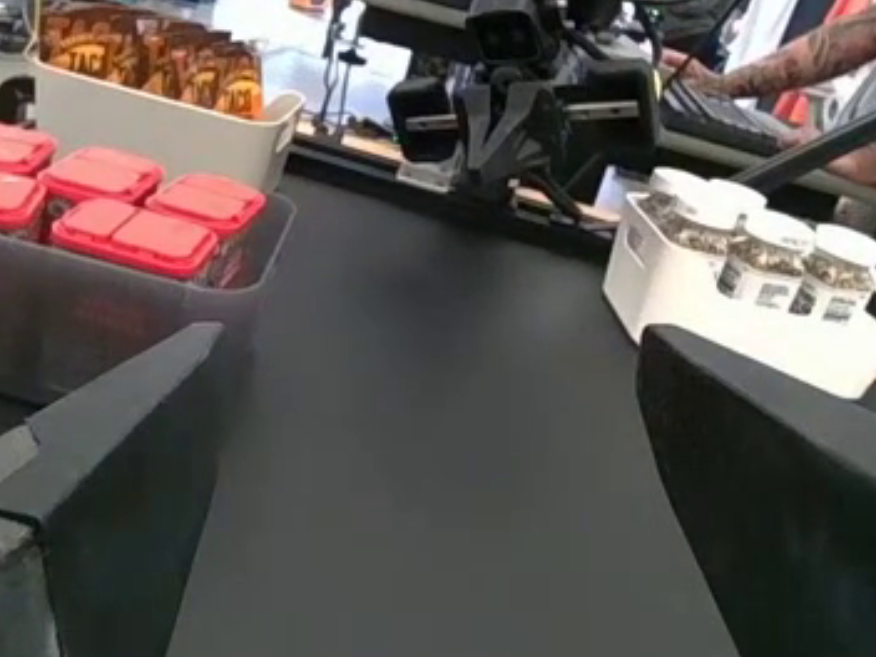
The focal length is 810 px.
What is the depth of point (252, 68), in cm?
64.4
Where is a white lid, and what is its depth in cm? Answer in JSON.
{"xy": [844, 245], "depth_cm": 57.8}
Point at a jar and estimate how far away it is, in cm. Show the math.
Pixel: (762, 272)
Edges: (729, 246), (802, 271)
Apparent size = √((802 - 729)² + (271 - 246)²) = 77 px
Real size ≈ 5.3 cm
Distance = focal length · real size / apparent size = 810 · 5.3 / 77 = 55.8 cm
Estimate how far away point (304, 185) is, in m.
0.728
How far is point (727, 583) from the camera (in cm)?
8.6
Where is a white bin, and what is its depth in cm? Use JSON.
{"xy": [93, 113], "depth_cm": 60.2}
